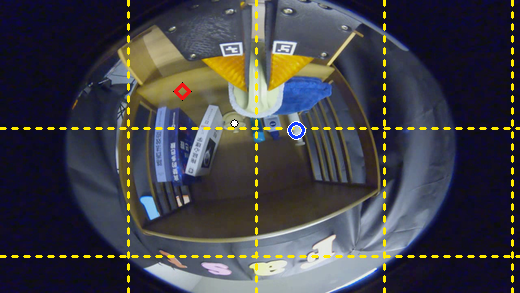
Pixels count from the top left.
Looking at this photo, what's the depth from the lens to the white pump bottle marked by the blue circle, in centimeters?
I'd estimate 49.7 cm.

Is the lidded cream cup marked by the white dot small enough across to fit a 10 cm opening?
yep

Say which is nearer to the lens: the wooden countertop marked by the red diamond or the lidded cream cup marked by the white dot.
It's the wooden countertop.

